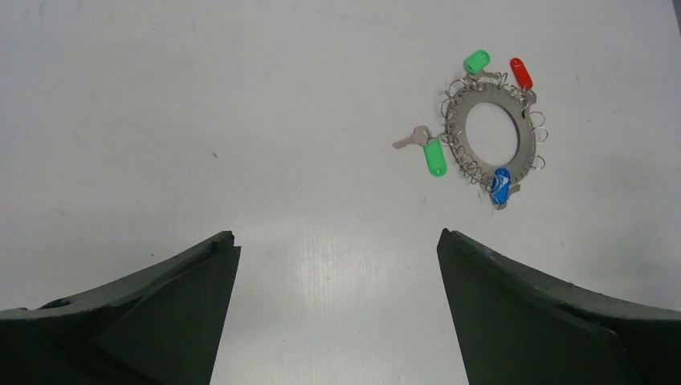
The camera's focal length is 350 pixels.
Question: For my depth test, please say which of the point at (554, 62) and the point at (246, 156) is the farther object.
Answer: I'd go with the point at (554, 62).

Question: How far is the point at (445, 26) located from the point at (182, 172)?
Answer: The distance is about 36.0 cm.

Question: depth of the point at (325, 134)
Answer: Roughly 36.7 cm.

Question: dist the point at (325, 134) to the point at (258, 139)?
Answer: Looks like 7.0 cm.

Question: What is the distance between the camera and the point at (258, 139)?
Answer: 34.4 cm from the camera.

